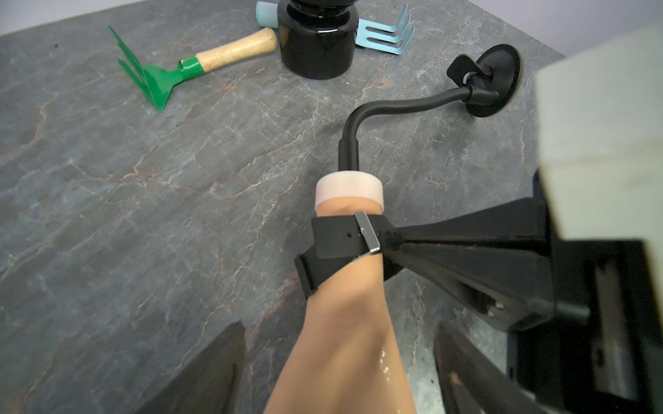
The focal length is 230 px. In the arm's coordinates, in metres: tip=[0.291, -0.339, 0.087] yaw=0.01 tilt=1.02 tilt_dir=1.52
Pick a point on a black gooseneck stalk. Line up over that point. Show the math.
Black gooseneck stalk: at (487, 91)
Spot straight below the gripper: (323, 343)
Offset right in the image ~ 0.163 m
Offset up in the image ~ 0.212 m
Image right, in the arm's axes = (cos(yaw), sin(yaw)) = (cos(0.01), sin(0.01)) = (1.000, 0.010)
Image up, in the arm's axes = (-sin(yaw), cos(yaw)) = (-0.010, 1.000)
Move = offset right * image right + offset up * image up = 0.163 * (1.000, 0.010) + 0.212 * (-0.010, 1.000) = (0.161, 0.214) m
Goal = tip + move = (0.291, -0.339) + (0.161, 0.214) = (0.452, -0.125) m
Length of the move = sqrt(0.161**2 + 0.214**2) = 0.268 m
Lined up before moving (within 0.02 m)? 0.268 >= 0.02, so no
